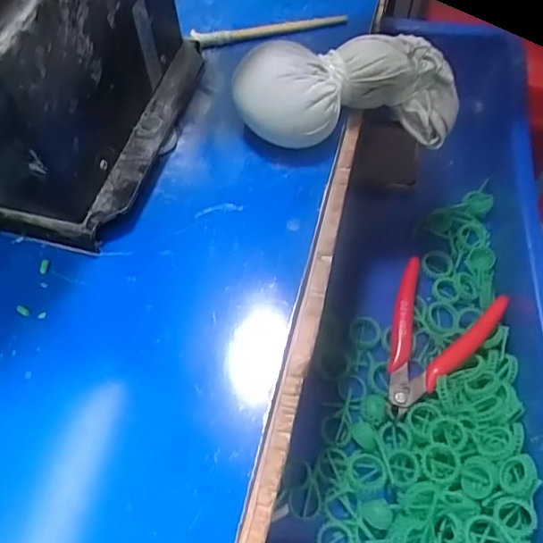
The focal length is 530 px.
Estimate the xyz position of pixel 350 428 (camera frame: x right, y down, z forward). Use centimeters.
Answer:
(5.3, 10.5, 35.3)

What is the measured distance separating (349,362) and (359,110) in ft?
0.569

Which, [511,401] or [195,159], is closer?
[195,159]

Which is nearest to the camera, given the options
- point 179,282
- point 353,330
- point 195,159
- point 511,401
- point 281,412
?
point 281,412

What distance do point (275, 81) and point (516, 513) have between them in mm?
289

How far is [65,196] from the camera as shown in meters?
0.251

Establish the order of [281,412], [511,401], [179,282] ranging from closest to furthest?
[281,412], [179,282], [511,401]

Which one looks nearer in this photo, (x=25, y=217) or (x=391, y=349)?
(x=25, y=217)

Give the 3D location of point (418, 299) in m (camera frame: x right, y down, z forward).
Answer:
(0.113, 0.022, 0.405)

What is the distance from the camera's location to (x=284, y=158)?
0.974ft

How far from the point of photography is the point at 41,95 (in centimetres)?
20.7

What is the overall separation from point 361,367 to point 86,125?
0.793 ft

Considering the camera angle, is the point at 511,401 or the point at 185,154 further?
the point at 511,401

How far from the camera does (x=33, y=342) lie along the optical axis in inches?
9.83

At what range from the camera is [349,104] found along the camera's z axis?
307mm

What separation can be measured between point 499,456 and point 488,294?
0.125m

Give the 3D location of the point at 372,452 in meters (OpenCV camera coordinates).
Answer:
(0.066, 0.118, 0.345)

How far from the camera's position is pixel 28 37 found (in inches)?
7.55

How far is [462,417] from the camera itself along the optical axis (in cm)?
34.7

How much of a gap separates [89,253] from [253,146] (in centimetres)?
10.8

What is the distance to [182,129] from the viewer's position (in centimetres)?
31.6

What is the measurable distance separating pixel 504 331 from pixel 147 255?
254 millimetres

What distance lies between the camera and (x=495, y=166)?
0.454m
